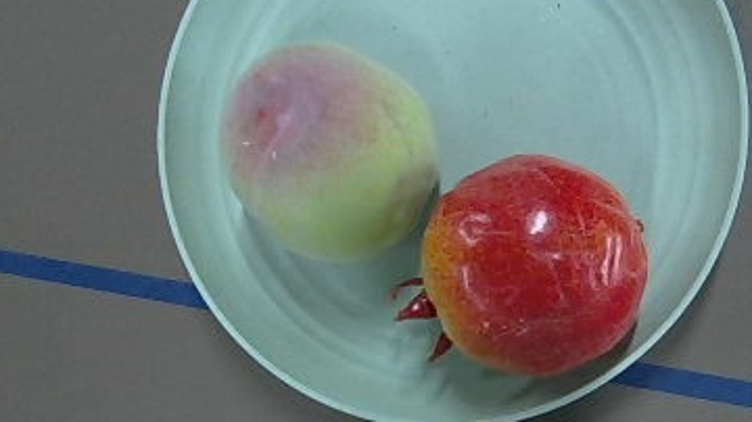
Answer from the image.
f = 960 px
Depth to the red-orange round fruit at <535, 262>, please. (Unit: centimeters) I'd estimate 31.3 centimeters.
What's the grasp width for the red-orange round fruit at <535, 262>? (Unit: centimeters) Best guess: 7.7 centimeters.
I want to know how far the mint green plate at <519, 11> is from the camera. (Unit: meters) Estimated at 0.387 meters.
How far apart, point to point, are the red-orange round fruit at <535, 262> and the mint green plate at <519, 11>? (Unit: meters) I get 0.129 meters.
